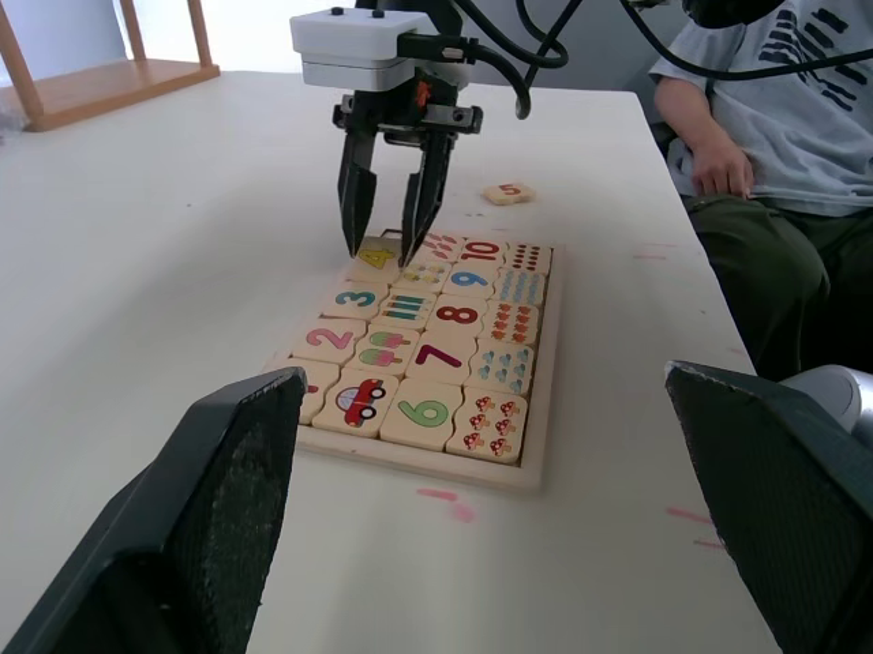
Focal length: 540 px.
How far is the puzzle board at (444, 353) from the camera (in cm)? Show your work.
True size ≈ 12.6 cm
Edge pixels: (290, 337), (553, 365)
Size in the image = √((553 − 290)² + (365 − 337)²) = 264 px
Depth = focal length × true size ÷ size in the image = 540 × 12.6 ÷ 264 = 25.8 cm
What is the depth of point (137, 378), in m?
0.236
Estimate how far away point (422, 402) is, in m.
0.222
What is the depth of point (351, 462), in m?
0.200
